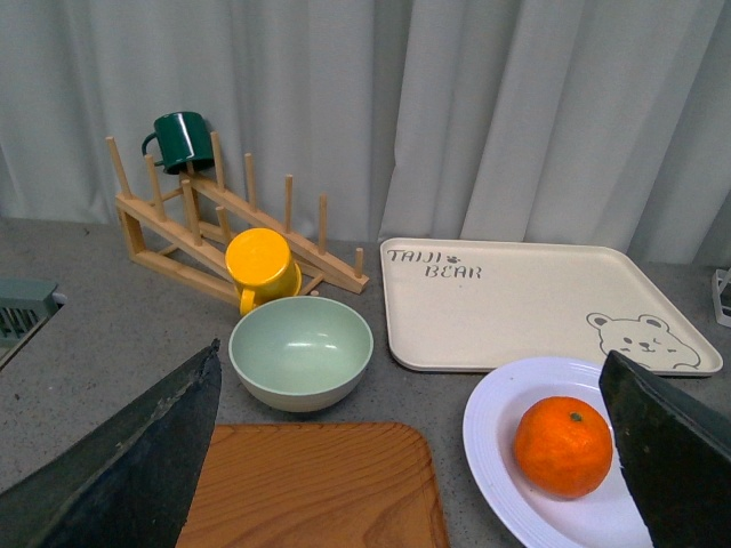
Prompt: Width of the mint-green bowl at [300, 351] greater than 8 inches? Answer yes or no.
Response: no

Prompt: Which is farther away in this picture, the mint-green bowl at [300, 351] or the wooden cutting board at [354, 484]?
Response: The mint-green bowl is further.

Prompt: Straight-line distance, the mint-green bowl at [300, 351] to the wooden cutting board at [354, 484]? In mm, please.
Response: Roughly 163 millimetres in a straight line.

